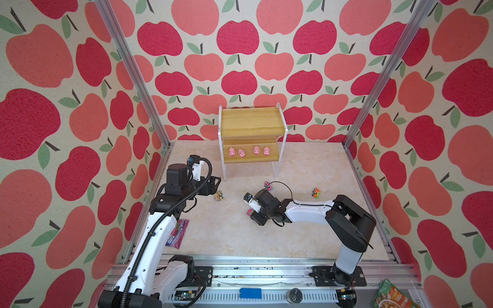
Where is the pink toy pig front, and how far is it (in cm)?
(266, 150), 95.0 cm
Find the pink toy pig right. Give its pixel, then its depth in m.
(231, 152), 0.943 m
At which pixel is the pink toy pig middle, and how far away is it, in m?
(242, 153), 0.936 m
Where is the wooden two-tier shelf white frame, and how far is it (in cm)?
(247, 135), 80.2 cm
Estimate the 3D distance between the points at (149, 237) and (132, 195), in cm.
54.5
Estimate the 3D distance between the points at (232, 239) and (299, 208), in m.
0.392
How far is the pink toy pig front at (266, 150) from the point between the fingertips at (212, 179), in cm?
32.7
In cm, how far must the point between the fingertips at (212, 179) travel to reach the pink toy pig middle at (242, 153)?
23.2
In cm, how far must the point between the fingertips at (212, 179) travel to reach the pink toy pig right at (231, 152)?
22.0
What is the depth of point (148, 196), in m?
1.048
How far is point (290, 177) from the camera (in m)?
1.069
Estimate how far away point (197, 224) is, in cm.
89.7
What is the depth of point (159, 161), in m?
1.203
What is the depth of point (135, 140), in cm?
92.0
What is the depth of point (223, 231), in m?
0.881
